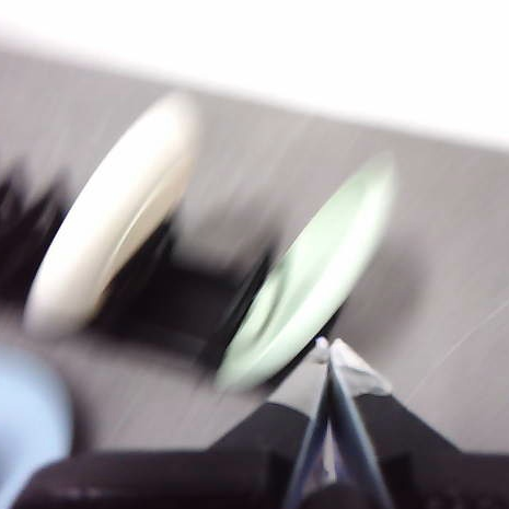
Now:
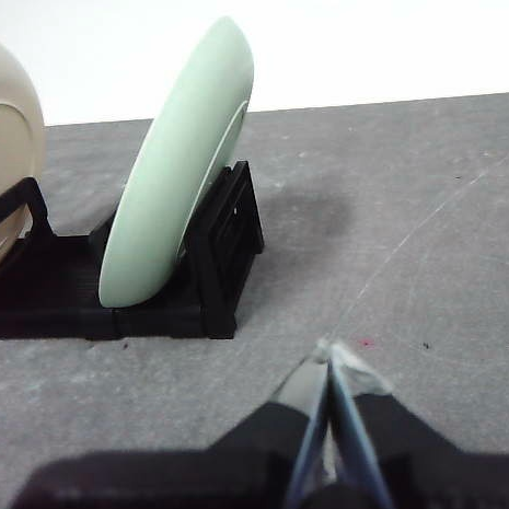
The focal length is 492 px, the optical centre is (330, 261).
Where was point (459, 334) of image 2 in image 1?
hidden
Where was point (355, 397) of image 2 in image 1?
on the gripper
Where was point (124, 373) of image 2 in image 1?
[228, 416]
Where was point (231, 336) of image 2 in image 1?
hidden
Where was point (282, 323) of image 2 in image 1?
hidden
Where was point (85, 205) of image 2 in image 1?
[199, 206]
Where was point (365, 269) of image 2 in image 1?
[426, 362]
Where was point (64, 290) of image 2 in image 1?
[183, 312]
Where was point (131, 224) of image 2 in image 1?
[273, 358]
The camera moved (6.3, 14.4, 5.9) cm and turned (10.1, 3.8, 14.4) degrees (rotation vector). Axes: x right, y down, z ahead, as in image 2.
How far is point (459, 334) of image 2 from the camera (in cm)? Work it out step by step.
In image 1: hidden, so can't triangulate
Estimated depth ≈ 31.2 cm
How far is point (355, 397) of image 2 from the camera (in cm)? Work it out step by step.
In image 1: it moves with the camera, so can't triangulate
Estimated depth ≈ 9.8 cm
